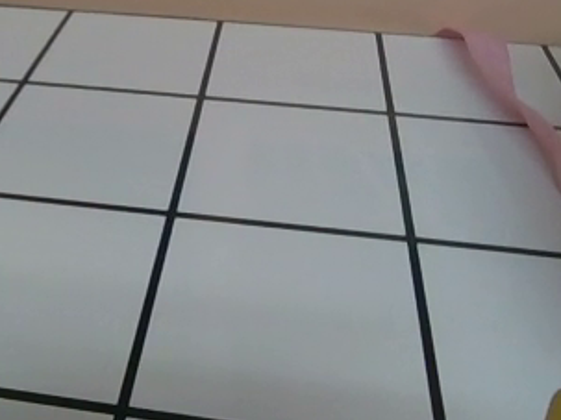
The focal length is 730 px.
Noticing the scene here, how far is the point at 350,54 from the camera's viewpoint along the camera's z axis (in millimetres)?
444

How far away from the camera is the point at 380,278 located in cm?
29.3

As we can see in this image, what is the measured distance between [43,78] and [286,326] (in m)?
0.215

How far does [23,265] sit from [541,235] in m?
0.213

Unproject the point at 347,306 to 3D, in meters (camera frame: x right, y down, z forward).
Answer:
(0.023, 0.035, 0.280)

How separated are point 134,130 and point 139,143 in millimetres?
12

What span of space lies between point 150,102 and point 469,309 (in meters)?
0.192

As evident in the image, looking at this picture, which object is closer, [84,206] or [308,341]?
[308,341]

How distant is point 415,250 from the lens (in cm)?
30.9

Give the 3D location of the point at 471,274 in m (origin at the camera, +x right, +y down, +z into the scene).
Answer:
(0.073, 0.025, 0.301)

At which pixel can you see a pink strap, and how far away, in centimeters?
[541, 130], 38.1 centimeters

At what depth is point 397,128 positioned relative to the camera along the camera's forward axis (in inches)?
15.01

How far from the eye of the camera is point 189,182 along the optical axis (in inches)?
13.01

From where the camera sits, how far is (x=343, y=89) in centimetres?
40.8

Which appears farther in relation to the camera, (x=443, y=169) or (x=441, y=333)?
(x=443, y=169)

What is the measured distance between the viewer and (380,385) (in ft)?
0.831

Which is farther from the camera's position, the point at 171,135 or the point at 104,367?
the point at 171,135

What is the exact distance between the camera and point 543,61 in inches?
17.85
